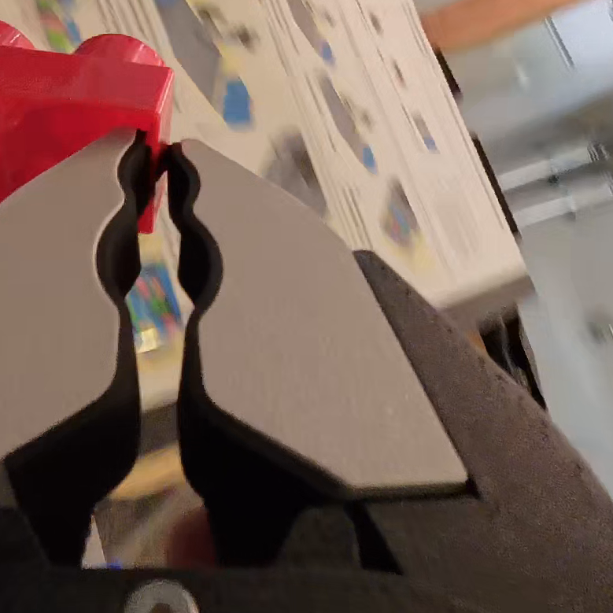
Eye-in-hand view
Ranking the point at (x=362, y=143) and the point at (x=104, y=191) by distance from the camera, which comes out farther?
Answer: point at (x=362, y=143)
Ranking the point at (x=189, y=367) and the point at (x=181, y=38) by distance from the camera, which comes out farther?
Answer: point at (x=181, y=38)
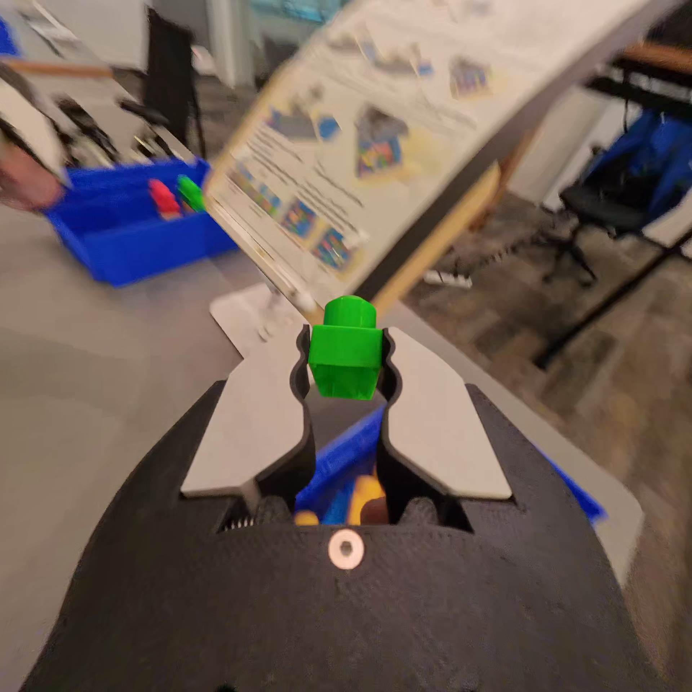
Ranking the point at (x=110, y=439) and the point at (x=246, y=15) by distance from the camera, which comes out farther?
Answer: point at (x=246, y=15)
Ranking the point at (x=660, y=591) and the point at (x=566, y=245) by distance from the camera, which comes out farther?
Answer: point at (x=566, y=245)
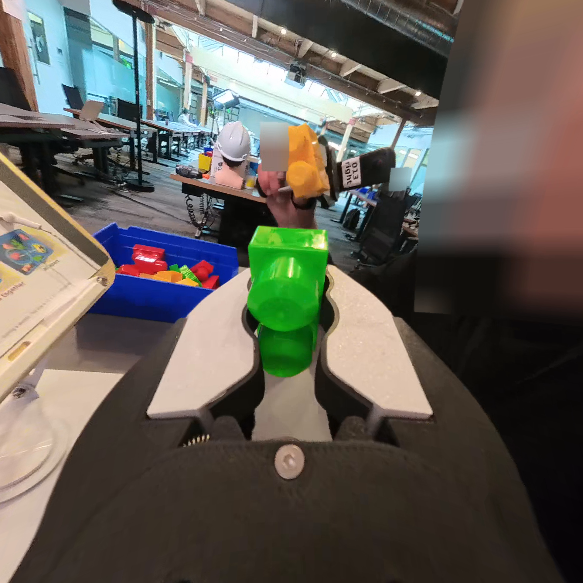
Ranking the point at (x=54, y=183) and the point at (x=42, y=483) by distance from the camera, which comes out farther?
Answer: point at (x=54, y=183)
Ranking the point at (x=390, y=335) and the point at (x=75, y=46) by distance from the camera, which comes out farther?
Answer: point at (x=75, y=46)
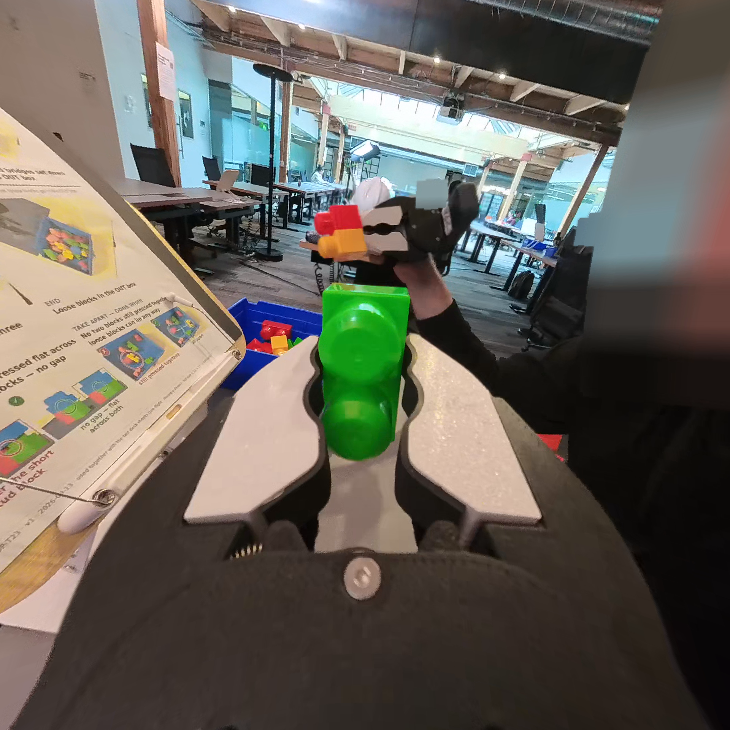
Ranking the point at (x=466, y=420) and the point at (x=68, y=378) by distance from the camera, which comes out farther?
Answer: point at (x=68, y=378)
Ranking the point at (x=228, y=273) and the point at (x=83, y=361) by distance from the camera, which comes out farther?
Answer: point at (x=228, y=273)
